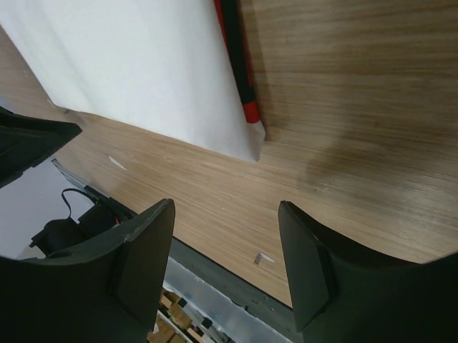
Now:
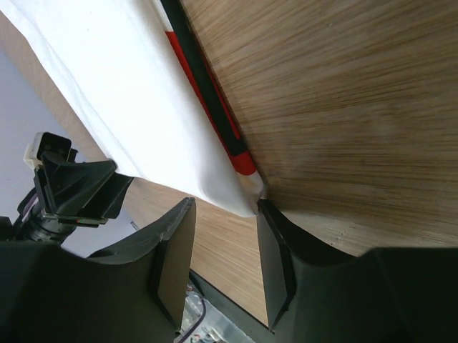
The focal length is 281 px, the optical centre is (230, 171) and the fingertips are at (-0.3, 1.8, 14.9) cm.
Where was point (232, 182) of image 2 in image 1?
[242, 132]
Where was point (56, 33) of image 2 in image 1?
out of view
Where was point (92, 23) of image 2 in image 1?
out of view
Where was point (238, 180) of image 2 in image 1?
[247, 130]
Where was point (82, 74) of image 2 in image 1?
out of view
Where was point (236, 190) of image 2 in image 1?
[244, 139]
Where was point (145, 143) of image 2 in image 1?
[119, 77]
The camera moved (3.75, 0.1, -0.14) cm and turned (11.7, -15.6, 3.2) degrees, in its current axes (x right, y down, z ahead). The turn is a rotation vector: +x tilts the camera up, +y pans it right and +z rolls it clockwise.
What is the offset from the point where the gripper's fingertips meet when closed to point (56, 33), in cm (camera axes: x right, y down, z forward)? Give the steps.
Same point in image 1: out of view, so can't triangulate
Depth by eye ≈ 19.1 cm
Right of the camera = (x − centre x) × depth / focal length = (56 − 230) × 19.1 / 281 = -11.8 cm
Down from the camera = (y − centre y) × depth / focal length = (33 − 171) × 19.1 / 281 = -9.4 cm
From the fingertips = (right, down, depth) − fingertips = (-11.8, -9.4, 19.1) − (-0.3, 1.8, 14.9) = (-11.5, -11.2, 4.2) cm
If I closed now, would that point be between the fingertips? no
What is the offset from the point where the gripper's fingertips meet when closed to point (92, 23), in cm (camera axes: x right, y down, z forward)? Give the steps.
Same point in image 1: out of view, so can't triangulate
Depth by eye ≈ 14.3 cm
Right of the camera = (x − centre x) × depth / focal length = (92 − 230) × 14.3 / 281 = -7.0 cm
Down from the camera = (y − centre y) × depth / focal length = (23 − 171) × 14.3 / 281 = -7.5 cm
From the fingertips = (right, down, depth) − fingertips = (-7.0, -7.5, 14.3) − (-0.3, 1.8, 14.9) = (-6.7, -9.3, -0.6) cm
If I closed now, would that point be between the fingertips? no
